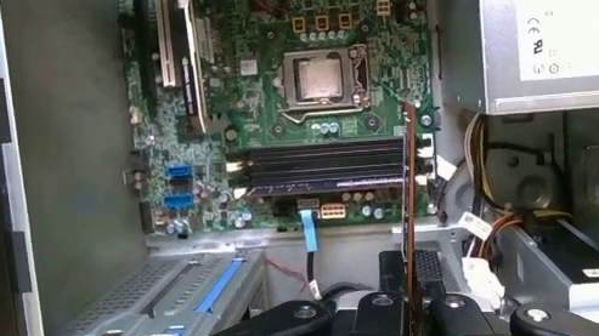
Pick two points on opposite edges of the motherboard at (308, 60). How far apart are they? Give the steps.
Actual size ≈ 24.4 cm
Endpoints: (125, 71), (430, 54)
Size in the image = √((430 − 125)² + (71 − 54)²) = 305 px
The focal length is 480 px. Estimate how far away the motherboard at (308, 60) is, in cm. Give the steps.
Distance = focal length × actual size ÷ size in the image = 480 × 24.4 ÷ 305 = 38.4 cm
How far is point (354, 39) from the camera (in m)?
0.380
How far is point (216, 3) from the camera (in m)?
0.352
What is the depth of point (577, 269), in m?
0.267
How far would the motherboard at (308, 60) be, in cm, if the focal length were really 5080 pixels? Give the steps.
Distance = focal length × actual size ÷ size in the image = 5080 × 24.4 ÷ 305 = 406.4 cm
